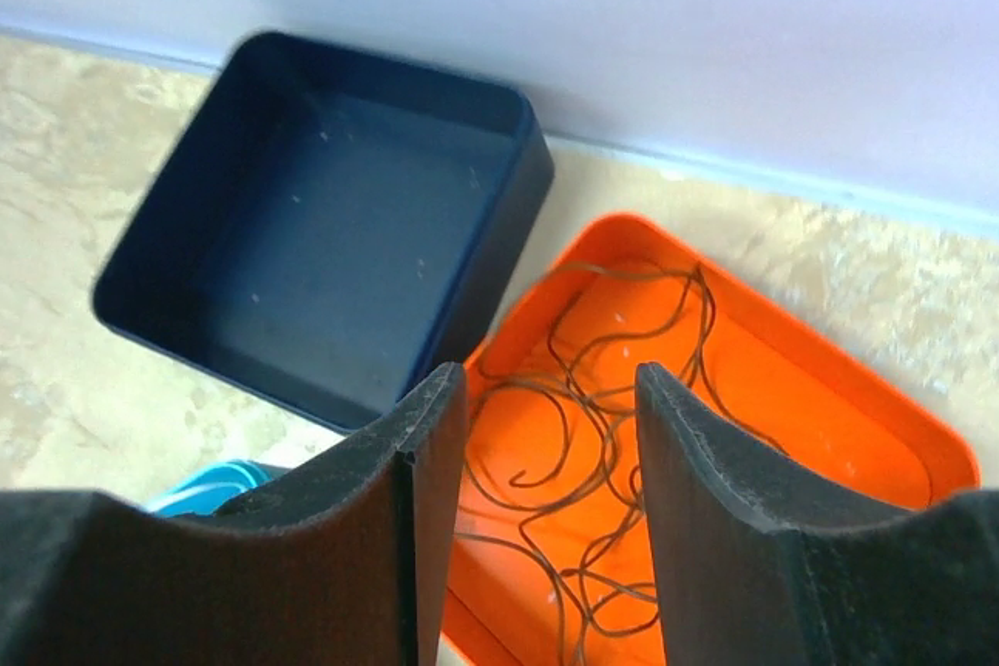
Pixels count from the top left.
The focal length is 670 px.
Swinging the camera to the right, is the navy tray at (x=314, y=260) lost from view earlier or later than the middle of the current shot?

Earlier

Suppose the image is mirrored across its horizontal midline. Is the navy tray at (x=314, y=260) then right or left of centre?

Left

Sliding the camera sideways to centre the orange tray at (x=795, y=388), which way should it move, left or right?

Right

